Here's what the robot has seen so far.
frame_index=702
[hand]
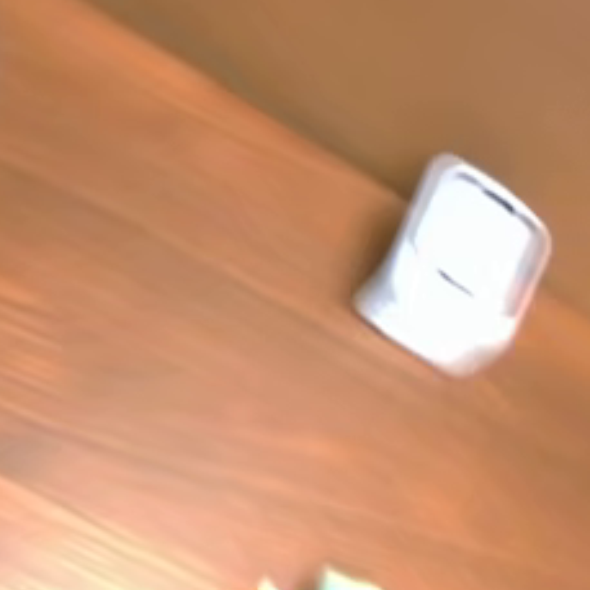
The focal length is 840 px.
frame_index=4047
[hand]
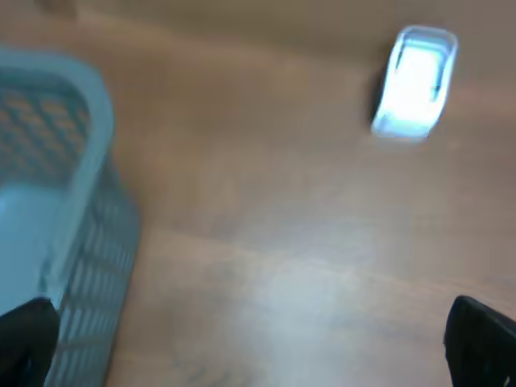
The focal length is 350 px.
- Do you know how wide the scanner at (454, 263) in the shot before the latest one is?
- 11.5 cm
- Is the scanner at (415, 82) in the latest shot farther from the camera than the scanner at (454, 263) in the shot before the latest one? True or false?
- false
